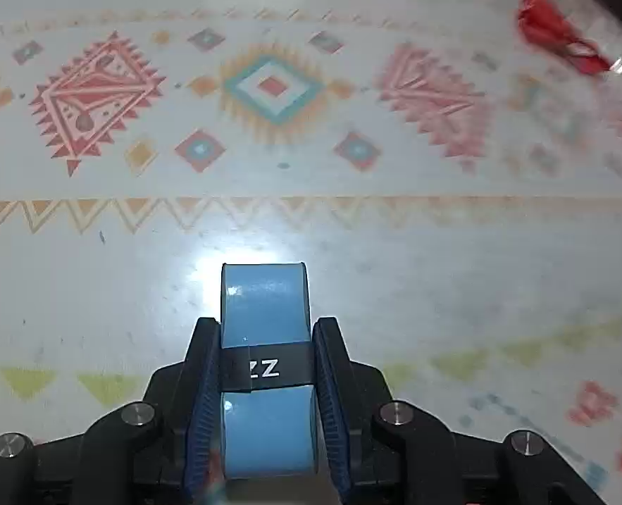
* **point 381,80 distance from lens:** 227 millimeters
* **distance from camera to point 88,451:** 65 millimeters
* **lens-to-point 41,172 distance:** 162 millimeters
